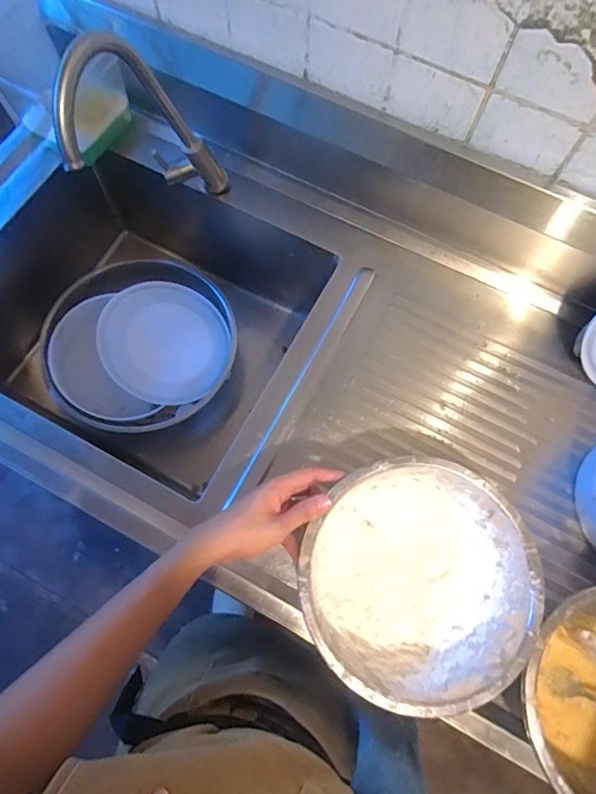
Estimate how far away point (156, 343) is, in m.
0.757
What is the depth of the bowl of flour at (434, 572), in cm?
50.4
